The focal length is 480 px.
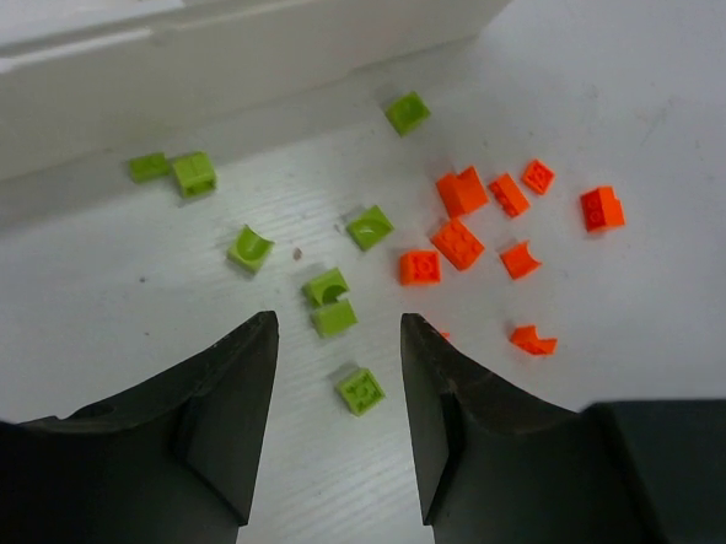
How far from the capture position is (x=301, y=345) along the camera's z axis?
0.743ft

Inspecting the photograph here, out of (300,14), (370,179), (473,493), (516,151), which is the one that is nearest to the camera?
(473,493)

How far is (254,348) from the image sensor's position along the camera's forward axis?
0.12 m

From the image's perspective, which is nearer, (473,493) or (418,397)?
(473,493)

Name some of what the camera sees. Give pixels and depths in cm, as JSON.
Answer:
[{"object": "lime green brick", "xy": [360, 389], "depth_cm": 22.3}]

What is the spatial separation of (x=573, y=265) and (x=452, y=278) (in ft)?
0.26

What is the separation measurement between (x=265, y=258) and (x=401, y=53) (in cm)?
13.5

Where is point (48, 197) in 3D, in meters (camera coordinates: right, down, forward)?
(-0.137, -0.033, 0.208)

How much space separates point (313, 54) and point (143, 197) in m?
0.10

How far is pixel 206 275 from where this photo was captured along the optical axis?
0.22 meters

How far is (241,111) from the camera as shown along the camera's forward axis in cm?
23.9

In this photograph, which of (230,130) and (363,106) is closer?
(230,130)

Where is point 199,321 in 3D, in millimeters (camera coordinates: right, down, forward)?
(-73, 22, 216)

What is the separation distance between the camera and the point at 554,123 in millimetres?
293

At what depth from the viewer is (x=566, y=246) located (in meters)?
0.28

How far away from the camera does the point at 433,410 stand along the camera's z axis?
90 millimetres

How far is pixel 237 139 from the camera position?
0.775 feet

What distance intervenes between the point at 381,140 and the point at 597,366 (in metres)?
0.17
